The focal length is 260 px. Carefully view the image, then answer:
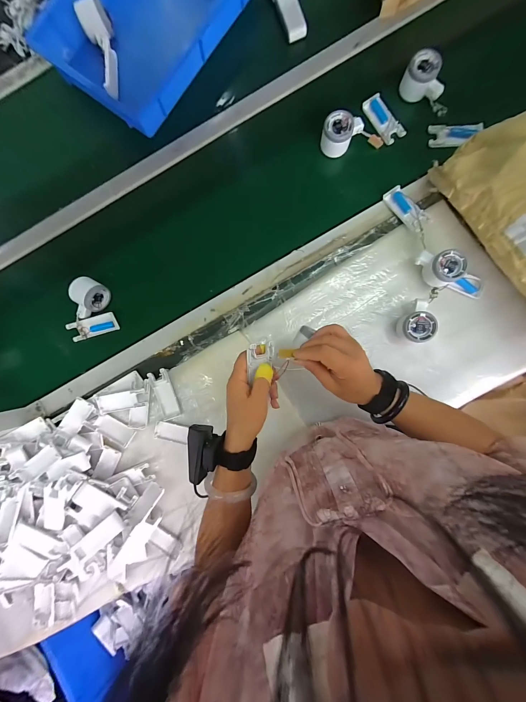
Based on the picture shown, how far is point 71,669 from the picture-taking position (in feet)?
2.116

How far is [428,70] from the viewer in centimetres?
50.5

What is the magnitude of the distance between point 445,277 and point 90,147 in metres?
0.800

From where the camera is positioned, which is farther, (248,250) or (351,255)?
(248,250)

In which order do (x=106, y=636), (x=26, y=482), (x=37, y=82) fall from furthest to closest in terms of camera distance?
(x=106, y=636), (x=37, y=82), (x=26, y=482)

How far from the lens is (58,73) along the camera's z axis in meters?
0.587

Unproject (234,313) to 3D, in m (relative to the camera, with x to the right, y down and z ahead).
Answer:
(-0.060, -0.079, 0.558)

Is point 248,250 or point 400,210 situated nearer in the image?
point 400,210

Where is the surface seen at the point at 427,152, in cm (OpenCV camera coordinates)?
(33.5, -40.4, 53.3)

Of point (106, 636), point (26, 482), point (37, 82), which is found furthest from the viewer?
point (106, 636)

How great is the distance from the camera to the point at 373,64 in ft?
1.820

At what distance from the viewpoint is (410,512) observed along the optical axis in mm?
247

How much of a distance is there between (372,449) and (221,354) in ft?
1.123

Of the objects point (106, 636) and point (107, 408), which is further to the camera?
point (106, 636)

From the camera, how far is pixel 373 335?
0.542m

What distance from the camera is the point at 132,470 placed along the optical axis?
1.798 feet

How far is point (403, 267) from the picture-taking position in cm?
52.2

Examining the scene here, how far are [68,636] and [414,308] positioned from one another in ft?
3.732

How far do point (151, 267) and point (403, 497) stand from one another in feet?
2.681

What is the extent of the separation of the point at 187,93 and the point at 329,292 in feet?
1.802

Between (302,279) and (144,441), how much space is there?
47.5 centimetres

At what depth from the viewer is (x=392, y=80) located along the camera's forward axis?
0.550m

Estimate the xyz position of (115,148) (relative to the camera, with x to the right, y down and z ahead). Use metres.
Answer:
(-0.335, -0.460, 0.594)
